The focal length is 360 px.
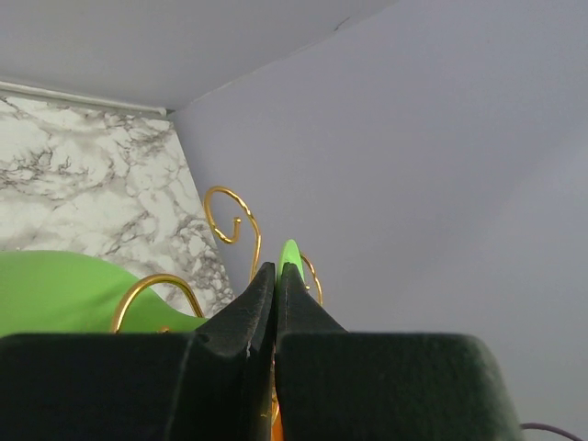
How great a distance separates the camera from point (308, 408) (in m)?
0.029

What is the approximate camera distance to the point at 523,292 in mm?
659

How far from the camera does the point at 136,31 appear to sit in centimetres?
46.9

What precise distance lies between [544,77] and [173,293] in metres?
0.731

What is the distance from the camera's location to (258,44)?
63.1 cm

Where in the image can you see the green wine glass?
(64, 289)

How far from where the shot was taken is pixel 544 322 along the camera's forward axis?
65.6 cm

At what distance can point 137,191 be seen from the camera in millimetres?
630

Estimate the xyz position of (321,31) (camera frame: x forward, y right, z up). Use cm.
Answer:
(66.3, 4.5, 35.8)

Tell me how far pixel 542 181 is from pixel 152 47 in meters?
0.670

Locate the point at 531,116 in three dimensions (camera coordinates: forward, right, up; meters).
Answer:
(0.606, 0.399, 0.185)

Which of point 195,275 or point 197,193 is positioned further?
point 197,193

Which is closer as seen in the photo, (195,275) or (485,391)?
(485,391)

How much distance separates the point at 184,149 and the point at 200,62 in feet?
0.764

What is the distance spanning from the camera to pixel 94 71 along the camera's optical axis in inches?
21.04

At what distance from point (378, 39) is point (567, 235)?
0.484 meters

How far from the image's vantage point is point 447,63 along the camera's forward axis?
0.635 metres

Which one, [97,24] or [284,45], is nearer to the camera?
[97,24]
